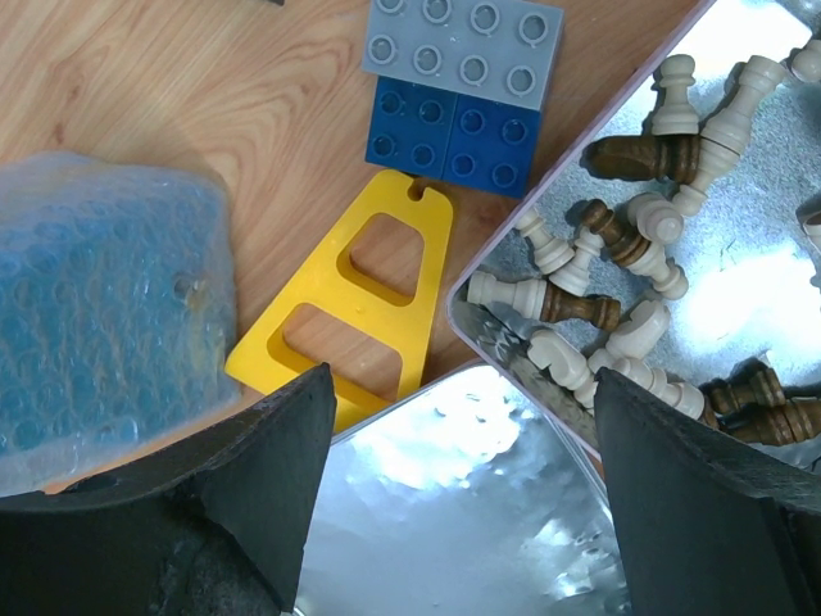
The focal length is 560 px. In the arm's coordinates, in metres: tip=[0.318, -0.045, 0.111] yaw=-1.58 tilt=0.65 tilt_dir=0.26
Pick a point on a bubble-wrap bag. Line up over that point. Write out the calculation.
Bubble-wrap bag: pixel (76, 315)
Going straight down, the gripper lands at: (504, 304)
Error right in the image ≈ -0.130 m
Error up in the image ≈ 0.007 m
Image right, in the arm's axes = (cos(yaw), sin(yaw)) = (cos(-1.58), sin(-1.58)) = (-0.009, -1.000)
Image up, in the arm's axes = (-sin(yaw), cos(yaw)) = (1.000, -0.009)
Move = error right × image right + error up × image up = -0.130 × (-0.009, -1.000) + 0.007 × (1.000, -0.009) = (0.008, 0.130) m
Target = tip + move = (0.318, -0.045) + (0.008, 0.130) = (0.326, 0.085) m
Distance to move = √(0.008² + 0.130²) = 0.130 m
Lined up to begin with (within 0.02 m)? 0.130 ≥ 0.02, so no
